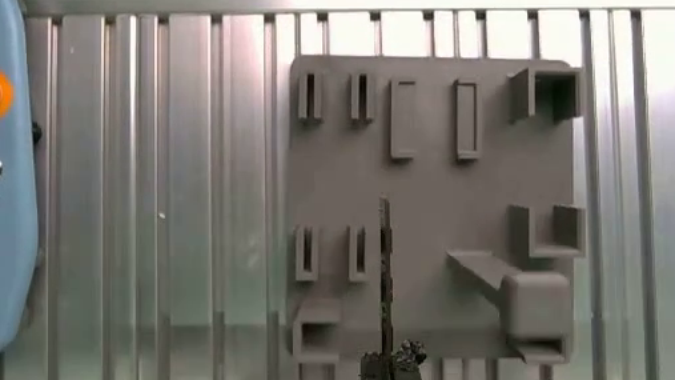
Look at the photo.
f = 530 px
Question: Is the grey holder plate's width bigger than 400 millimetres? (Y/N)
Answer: N

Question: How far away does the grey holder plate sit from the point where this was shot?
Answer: around 374 millimetres

